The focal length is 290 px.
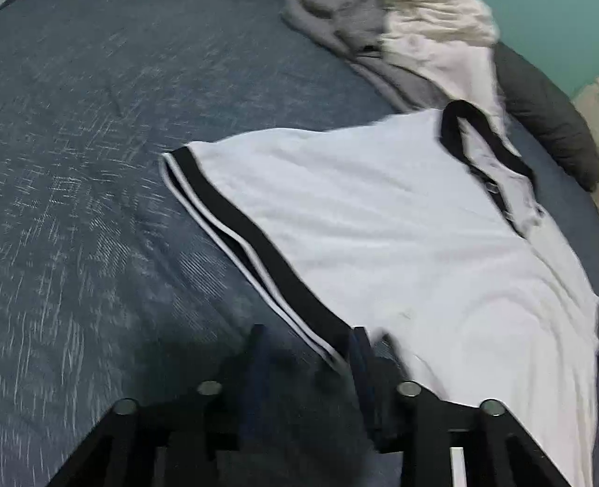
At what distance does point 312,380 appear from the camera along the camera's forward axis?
0.429ft

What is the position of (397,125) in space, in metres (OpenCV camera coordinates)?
(0.096, -0.117, 0.253)

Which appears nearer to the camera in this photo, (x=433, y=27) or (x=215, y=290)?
(x=215, y=290)

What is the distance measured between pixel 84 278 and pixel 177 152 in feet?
0.286

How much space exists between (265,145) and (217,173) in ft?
0.123

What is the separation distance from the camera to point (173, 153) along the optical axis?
0.485 ft

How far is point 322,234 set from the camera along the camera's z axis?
15.8cm

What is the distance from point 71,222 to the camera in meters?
0.107

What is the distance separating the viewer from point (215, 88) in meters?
0.191

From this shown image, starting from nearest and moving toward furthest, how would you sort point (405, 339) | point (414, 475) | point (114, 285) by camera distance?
point (414, 475) → point (114, 285) → point (405, 339)

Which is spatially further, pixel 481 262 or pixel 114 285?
pixel 481 262

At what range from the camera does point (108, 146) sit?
135 mm

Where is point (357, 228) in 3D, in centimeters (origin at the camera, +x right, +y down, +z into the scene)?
(3.5, -0.9, 16.8)

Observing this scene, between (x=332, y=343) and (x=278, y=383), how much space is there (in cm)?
3.3

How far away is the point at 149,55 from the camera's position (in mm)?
189

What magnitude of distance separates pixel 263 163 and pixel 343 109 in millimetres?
118

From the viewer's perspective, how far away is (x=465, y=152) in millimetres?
286

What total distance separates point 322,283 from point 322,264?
1.1 cm

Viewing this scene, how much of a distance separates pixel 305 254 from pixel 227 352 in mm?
64

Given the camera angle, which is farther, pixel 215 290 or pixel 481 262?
pixel 481 262

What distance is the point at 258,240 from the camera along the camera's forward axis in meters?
0.143

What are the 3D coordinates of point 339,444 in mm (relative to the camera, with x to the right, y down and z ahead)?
(20, 103, 119)

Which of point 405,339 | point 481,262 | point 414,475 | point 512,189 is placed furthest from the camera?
point 512,189
